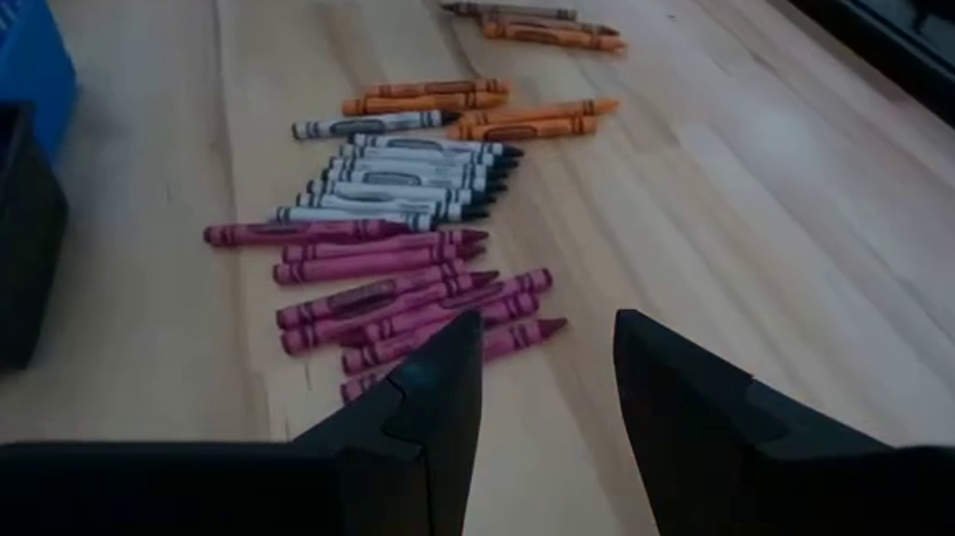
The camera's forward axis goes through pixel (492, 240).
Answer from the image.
**How is the grey crayon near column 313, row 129 positioned relative to the gripper's fingertips? Answer with x, y, z in millimeters, where the camera axes are x forward, y left, z up.**
(176, 108, 77)

